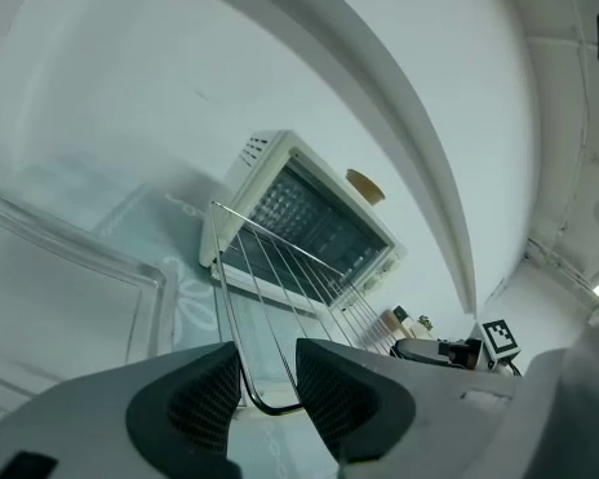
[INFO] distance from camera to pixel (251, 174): 263 mm.
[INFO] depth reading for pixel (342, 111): 613 mm.
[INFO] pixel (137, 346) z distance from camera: 139 mm.
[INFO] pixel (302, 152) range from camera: 256 mm.
